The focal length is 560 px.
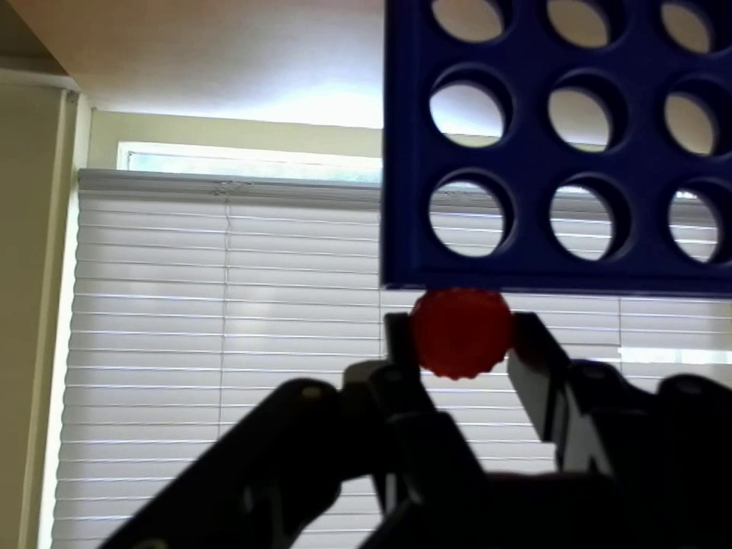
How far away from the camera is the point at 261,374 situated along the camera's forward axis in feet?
2.24

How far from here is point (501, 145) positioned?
16.4 centimetres

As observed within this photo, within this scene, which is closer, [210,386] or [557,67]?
[557,67]

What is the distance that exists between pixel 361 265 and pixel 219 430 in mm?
264

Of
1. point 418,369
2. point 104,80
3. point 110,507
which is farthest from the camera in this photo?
point 110,507

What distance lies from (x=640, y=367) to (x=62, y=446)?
2.409ft

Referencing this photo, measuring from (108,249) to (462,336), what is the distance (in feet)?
2.02

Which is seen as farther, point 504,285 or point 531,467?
point 531,467

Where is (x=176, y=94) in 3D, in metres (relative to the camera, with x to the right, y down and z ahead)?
(-0.211, -0.200, 0.622)

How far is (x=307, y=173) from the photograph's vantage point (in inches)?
29.10

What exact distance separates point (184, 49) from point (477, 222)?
1.354 feet

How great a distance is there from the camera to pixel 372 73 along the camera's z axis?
0.56m

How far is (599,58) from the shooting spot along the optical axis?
16.8 cm

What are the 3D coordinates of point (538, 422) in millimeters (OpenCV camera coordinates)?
(44, 37, 142)

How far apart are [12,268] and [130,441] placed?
24.2cm

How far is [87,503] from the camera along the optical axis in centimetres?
63.6

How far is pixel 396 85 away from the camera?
0.16 metres

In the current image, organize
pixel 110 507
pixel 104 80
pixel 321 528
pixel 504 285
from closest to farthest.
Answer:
pixel 504 285, pixel 104 80, pixel 110 507, pixel 321 528

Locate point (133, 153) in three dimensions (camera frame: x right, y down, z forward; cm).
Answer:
(-30.2, -15.7, 72.4)

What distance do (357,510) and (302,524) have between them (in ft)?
2.08

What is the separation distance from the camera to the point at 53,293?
0.65m

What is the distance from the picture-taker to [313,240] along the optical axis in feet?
2.33
